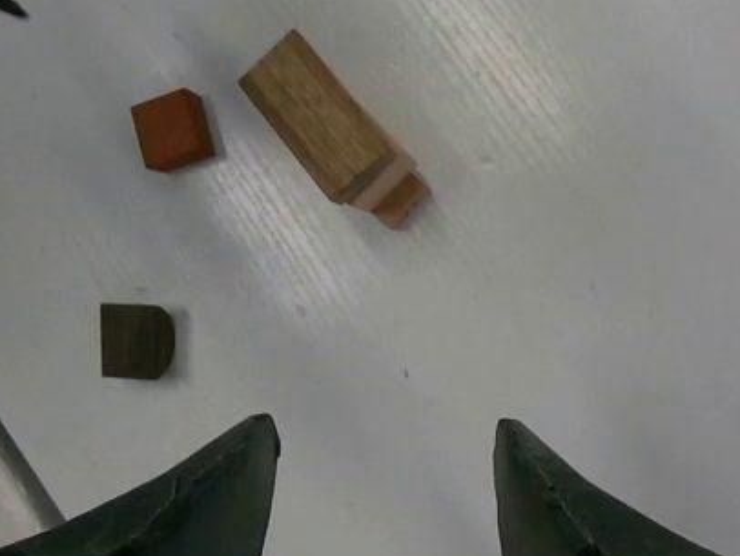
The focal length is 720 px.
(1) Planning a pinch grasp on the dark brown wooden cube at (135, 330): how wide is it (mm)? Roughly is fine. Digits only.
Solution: 33
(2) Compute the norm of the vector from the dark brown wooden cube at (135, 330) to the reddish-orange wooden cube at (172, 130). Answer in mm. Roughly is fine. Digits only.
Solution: 93
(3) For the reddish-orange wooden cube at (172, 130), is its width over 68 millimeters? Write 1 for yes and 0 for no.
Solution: 0
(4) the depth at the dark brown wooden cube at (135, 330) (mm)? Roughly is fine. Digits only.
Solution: 332
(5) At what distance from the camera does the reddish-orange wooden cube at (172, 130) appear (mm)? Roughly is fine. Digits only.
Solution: 322
